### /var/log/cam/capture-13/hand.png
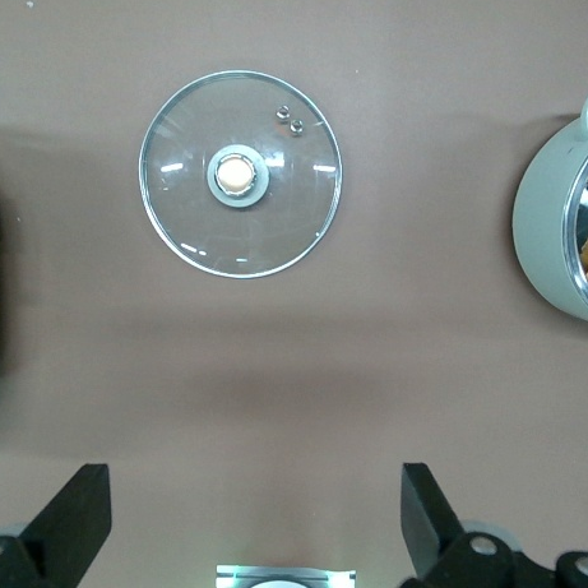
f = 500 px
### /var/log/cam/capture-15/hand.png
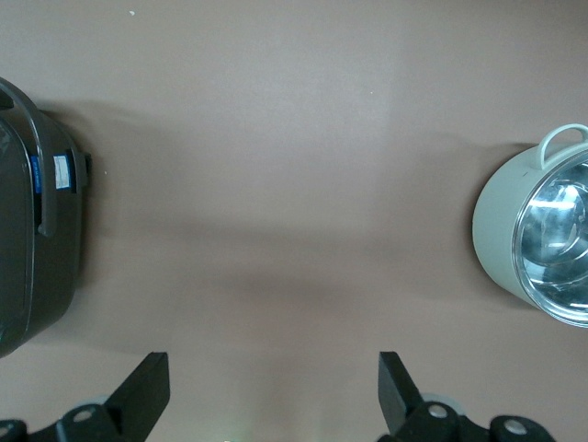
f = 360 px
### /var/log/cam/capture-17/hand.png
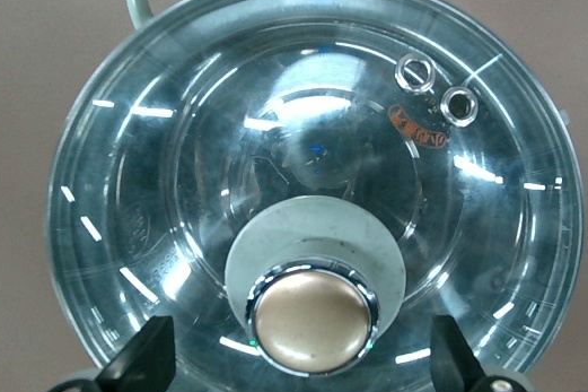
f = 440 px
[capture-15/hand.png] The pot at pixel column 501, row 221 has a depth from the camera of 48.0 cm.
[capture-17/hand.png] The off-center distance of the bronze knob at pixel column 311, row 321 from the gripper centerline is 0.4 cm right.
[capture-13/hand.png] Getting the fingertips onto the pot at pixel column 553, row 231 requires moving 27.2 cm right, 8.9 cm up and 33.2 cm forward.
